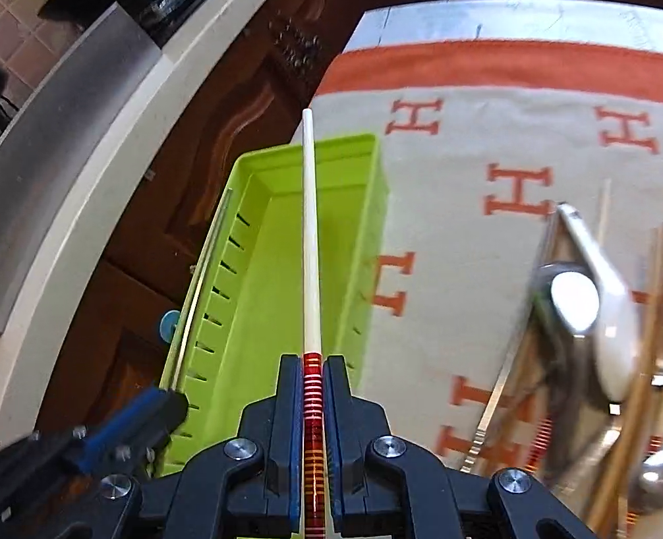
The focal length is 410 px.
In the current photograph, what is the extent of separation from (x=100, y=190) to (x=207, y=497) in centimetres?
32.1

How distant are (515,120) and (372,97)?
0.446 ft

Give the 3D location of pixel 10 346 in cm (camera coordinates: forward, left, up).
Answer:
(25.9, 27.0, -6.6)

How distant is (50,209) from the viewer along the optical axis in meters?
0.313

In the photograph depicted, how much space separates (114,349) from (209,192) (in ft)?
0.686

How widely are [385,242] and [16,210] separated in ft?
1.055

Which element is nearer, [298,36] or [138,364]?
[138,364]

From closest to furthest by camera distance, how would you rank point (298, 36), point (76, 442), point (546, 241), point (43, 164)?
point (76, 442) → point (546, 241) → point (43, 164) → point (298, 36)

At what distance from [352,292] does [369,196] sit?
0.198 ft

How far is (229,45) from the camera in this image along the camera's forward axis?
1.422ft

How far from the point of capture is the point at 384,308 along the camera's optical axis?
9.94 inches

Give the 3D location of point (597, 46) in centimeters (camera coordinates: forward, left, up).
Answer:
(27.4, -25.1, 20.6)

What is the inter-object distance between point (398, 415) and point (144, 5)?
71.3 cm

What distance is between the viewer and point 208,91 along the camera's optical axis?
0.420 metres

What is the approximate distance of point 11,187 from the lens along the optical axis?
274mm

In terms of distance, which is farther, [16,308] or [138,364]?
[138,364]

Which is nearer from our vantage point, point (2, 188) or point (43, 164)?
point (2, 188)

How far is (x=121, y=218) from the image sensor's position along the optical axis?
346 millimetres

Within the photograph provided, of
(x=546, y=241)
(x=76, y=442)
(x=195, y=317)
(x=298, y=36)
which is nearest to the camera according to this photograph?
(x=76, y=442)

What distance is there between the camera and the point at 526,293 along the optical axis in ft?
0.717

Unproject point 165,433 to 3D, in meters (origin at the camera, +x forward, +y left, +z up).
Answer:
(0.163, 0.075, -0.075)

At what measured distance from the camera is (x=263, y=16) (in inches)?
18.90

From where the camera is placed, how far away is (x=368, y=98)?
1.160ft
